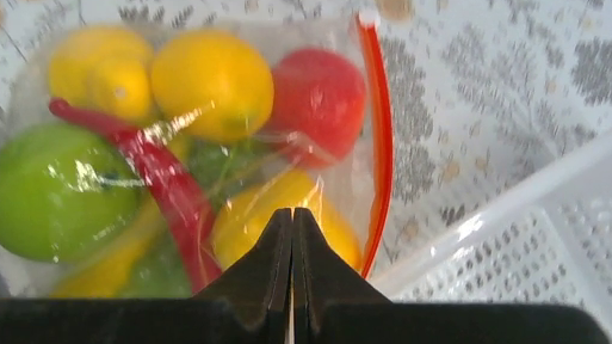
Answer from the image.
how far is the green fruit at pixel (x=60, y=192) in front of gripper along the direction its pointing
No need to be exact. Close to 5 centimetres.
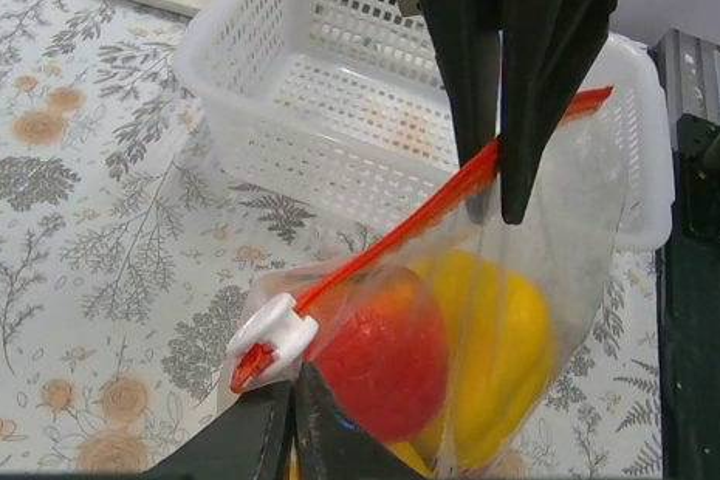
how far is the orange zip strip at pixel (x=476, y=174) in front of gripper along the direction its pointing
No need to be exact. Close to 6 centimetres.
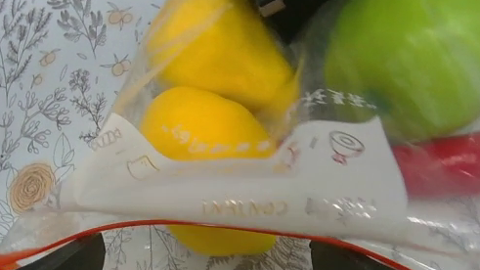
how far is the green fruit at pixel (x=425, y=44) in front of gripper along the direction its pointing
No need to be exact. Close to 5 centimetres.
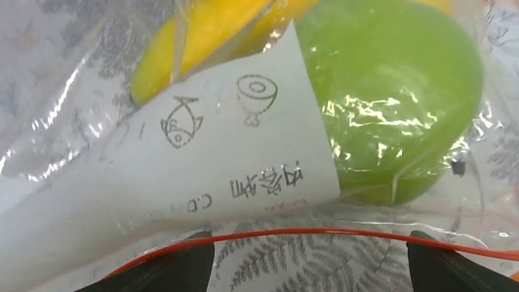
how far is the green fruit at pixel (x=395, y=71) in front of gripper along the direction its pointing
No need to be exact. Close to 4 centimetres.
